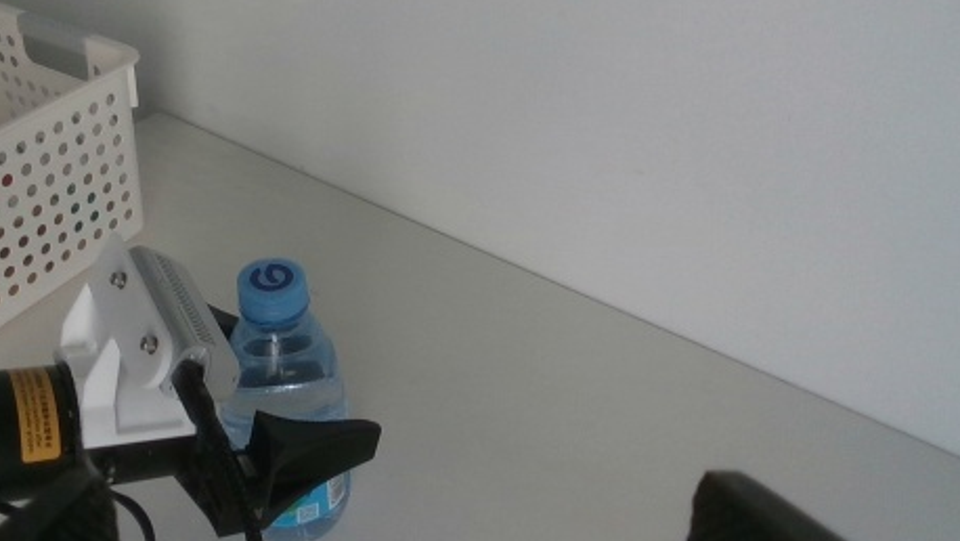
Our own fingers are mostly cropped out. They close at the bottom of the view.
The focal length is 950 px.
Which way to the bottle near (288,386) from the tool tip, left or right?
The bottle near (288,386)? left.
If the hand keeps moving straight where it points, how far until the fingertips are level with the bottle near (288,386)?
About 293 millimeters along the axis.
